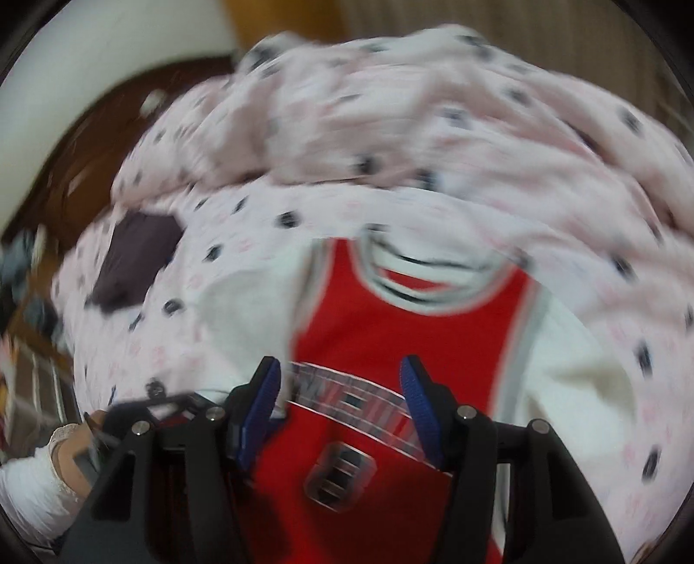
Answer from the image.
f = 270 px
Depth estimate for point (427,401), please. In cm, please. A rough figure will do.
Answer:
Close to 8 centimetres.
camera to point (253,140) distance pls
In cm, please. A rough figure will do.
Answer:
Approximately 39 centimetres.
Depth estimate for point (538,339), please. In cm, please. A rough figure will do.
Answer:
Point (538,339) sits about 17 centimetres away.
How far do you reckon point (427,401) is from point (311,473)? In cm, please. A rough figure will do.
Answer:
The distance is about 13 centimetres.
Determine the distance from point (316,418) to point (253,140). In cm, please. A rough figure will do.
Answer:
About 44 centimetres, straight-line.
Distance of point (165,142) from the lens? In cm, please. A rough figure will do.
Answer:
It's roughly 50 centimetres from the lens.
